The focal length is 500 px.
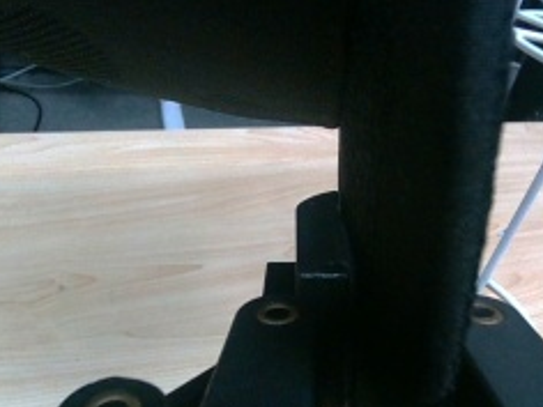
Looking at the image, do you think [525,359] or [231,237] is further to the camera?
[231,237]

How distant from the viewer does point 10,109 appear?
1503mm

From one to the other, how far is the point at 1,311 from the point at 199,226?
0.473 ft

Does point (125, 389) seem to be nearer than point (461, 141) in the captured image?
No

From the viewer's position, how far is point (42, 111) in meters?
1.515

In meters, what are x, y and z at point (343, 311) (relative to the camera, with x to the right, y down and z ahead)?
(0.012, 0.018, 0.080)

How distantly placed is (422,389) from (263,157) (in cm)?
43.8

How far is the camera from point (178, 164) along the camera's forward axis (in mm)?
457

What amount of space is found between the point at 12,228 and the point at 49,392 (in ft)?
0.466

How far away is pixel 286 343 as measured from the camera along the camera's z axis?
7.0 cm

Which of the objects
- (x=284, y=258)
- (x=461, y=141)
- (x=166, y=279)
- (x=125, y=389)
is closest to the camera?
(x=461, y=141)

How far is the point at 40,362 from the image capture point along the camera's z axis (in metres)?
0.283

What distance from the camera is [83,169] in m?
0.432

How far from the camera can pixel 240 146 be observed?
19.55 inches

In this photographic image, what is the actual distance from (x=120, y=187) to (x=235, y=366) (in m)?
0.376

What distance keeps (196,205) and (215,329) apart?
127 mm

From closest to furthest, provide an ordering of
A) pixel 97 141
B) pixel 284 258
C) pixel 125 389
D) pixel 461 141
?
pixel 461 141 < pixel 125 389 < pixel 284 258 < pixel 97 141

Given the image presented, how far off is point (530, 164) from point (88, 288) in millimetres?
483

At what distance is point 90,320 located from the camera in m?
0.310

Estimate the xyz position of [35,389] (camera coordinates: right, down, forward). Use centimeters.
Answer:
(-12.5, 10.0, 27.0)

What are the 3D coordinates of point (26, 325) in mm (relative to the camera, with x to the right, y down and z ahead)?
(-145, 73, 301)

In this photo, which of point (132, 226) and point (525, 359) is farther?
point (132, 226)

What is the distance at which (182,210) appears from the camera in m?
0.406
